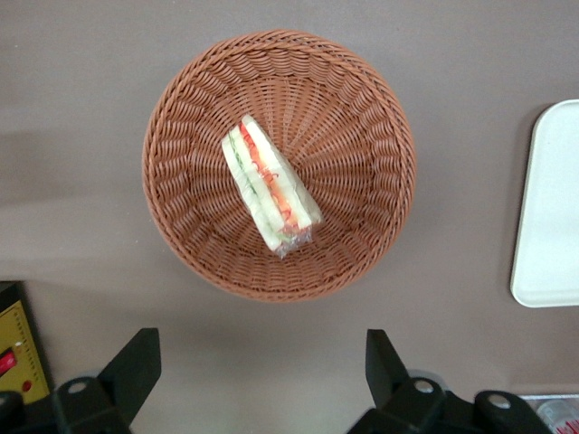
Input: Distance of the sandwich located at x=270, y=185 from the lens?
Output: 333 millimeters
Input: Let me know the depth of pixel x=513, y=228.
Output: 446 millimeters
Input: Estimate how far from the lens pixel x=448, y=236 is.
Output: 451 millimeters
Input: depth of the round reddish-brown wicker basket located at x=362, y=108
Output: 376 millimeters
Input: Quick one: pixel x=298, y=295 nearer the lens than pixel x=292, y=382? (yes/no)
Output: yes
Input: depth from camera for the cream tray located at x=552, y=207
Output: 435 millimeters
Input: Camera-wise, pixel x=434, y=144 or pixel x=33, y=282, which is closer?
Output: pixel x=434, y=144
